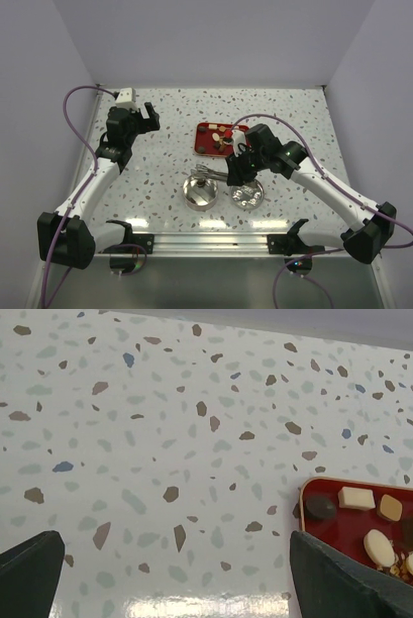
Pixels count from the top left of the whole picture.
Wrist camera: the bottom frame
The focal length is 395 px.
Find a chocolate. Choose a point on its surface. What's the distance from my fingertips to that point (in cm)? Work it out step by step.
Where the fingertips would meet: pixel (174, 540), depth ≈ 14.8 cm
Chocolate: pixel (380, 548), depth ≈ 40.5 cm
Forward = object depth - fingertip depth = 40.5 - 14.8 = 25.7 cm
Right of the fingertips ≈ 19.8 cm
Down from the fingertips ≈ 5.1 cm
Total distance = √(forward² + right² + down²) = √(25.7² + 19.8² + 5.1²) = 32.8 cm
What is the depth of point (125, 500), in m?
0.387
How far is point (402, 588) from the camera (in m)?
0.090
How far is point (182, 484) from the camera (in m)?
0.408
